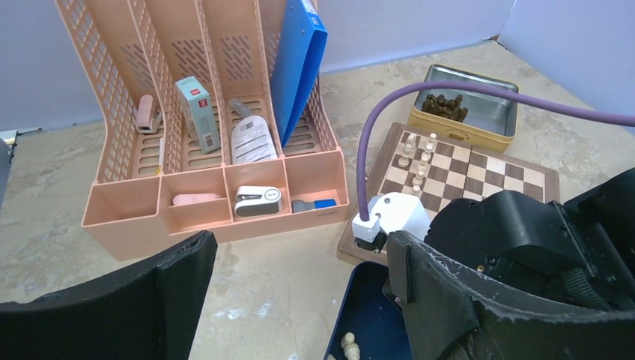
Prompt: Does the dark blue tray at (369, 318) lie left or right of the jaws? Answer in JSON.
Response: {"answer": "right"}

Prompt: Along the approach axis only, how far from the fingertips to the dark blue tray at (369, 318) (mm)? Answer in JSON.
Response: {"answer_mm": 62}

